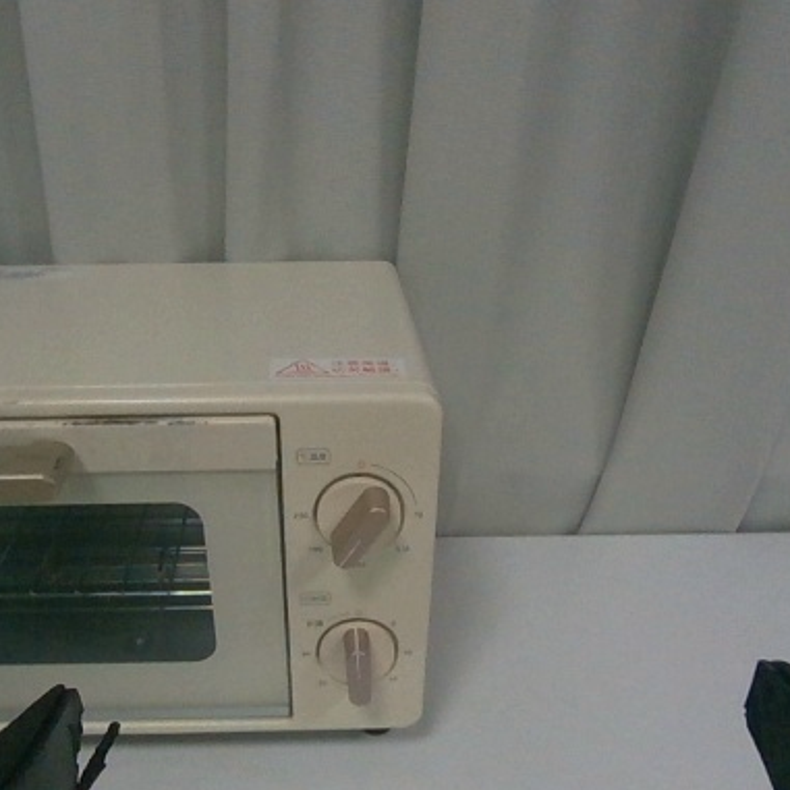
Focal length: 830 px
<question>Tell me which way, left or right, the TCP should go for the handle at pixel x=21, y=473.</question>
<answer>Left</answer>
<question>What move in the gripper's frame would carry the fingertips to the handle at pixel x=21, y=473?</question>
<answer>Left: 11.3 cm, then down: 6.7 cm, then forward: 18.3 cm</answer>
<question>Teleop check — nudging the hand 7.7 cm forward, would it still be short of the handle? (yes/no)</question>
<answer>Yes</answer>
